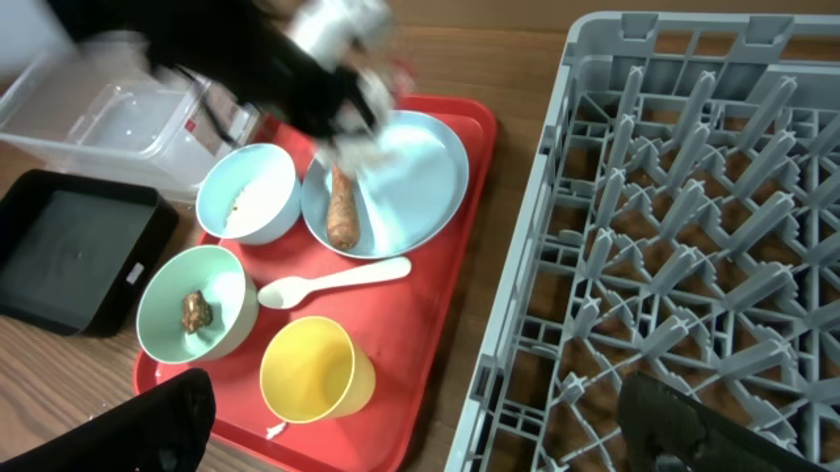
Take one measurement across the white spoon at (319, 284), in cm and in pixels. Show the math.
Real size ≈ 15.9 cm
Edge pixels: (259, 300), (410, 262)
Apparent size = √((410 - 259)² + (300 - 262)²) = 156 px
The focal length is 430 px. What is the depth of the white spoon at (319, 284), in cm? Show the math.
Distance = focal length · real size / apparent size = 430 · 15.9 / 156 = 43.8 cm
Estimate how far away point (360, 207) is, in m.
0.463
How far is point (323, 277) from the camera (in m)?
0.428
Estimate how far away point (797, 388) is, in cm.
29.9
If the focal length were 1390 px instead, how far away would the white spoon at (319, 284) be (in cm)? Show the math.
Distance = focal length · real size / apparent size = 1390 · 15.9 / 156 = 141.7 cm
